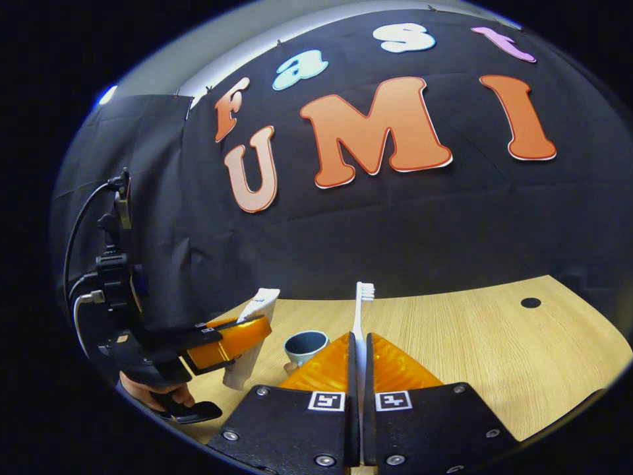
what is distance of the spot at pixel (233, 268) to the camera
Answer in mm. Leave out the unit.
862
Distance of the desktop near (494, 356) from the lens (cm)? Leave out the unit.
18.7
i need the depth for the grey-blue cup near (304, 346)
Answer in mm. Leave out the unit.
304
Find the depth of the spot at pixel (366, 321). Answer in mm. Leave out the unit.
447
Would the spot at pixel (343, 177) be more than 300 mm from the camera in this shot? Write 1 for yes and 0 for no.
1
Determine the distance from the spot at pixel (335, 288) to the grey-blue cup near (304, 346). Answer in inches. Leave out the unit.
13.5
